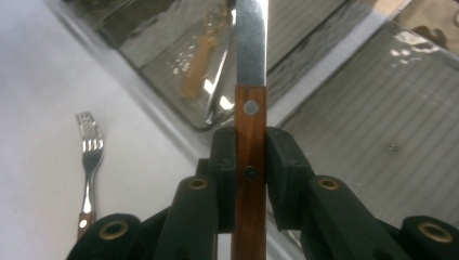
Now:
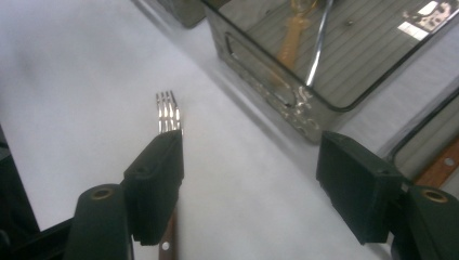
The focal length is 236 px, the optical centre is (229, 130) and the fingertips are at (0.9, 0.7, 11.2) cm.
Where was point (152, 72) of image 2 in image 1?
[77, 92]
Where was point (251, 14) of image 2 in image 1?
[165, 34]
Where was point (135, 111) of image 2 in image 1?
[60, 131]
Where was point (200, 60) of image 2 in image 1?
[123, 79]
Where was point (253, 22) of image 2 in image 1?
[171, 40]
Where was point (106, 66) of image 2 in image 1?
[35, 89]
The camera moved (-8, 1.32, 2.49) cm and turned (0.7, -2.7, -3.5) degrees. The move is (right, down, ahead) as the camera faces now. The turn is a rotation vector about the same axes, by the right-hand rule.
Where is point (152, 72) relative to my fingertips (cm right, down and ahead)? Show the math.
Match in image 1: (77, 92)
Lens distortion: small
Without the rotation = (77, 92) rotated by (-0.7, 2.7, 3.5) degrees = (95, 87)
Shift in x = 95 - 152 = -57 px
Pixels from centre = 95 - 229 = -134 px
Depth = (focal length × move right - pixels from centre × move ahead) / shift = (236 × (-8) - (-134) × 2.49) / (-57) = (-1888 - (-333.66)) / (-57) = -1554.34 / (-57) = 27.3 cm
Right of the camera = (x - centre x) × depth / focal length = (152 - 229) × 27.3 / 236 = -8.9 cm
Down from the camera = (y - centre y) × depth / focal length = (72 - 130) × 27.3 / 236 = -6.7 cm
Offset = (right, down, depth) - fingertips = (-8.9, -6.7, 27.3) - (0.9, 0.7, 11.2) = (-9.8, -7.4, 16.1) cm
Between the fingers? no
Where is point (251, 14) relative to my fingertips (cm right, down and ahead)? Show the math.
Match in image 1: (165, 34)
Lens distortion: small
Without the rotation = (165, 34) rotated by (-0.7, 2.7, 3.5) degrees = (183, 35)
Shift in x = 183 - 251 = -68 px
Pixels from centre = 183 - 229 = -46 px
Depth = (focal length × move right - pixels from centre × move ahead) / shift = (236 × (-8) - (-46) × 2.49) / (-68) = (-1888 - (-114.54)) / (-68) = -1773.46 / (-68) = 26.1 cm
Right of the camera = (x - centre x) × depth / focal length = (251 - 229) × 26.1 / 236 = 2.4 cm
Down from the camera = (y - centre y) × depth / focal length = (14 - 130) × 26.1 / 236 = -12.8 cm
Offset = (right, down, depth) - fingertips = (2.4, -12.8, 26.1) - (0.9, 0.7, 11.2) = (1.5, -13.5, 14.9) cm
Between the fingers? no
